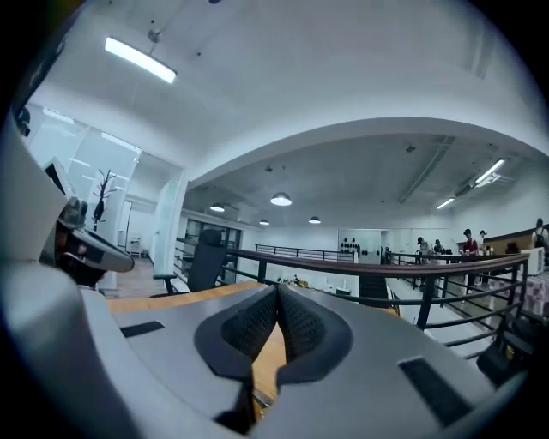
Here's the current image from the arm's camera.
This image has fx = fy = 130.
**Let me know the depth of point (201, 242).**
1.37 metres.

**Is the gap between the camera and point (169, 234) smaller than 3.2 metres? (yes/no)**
Yes.

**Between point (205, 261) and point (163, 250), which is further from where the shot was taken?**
Point (163, 250).

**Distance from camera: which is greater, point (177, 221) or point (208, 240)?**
Point (177, 221).

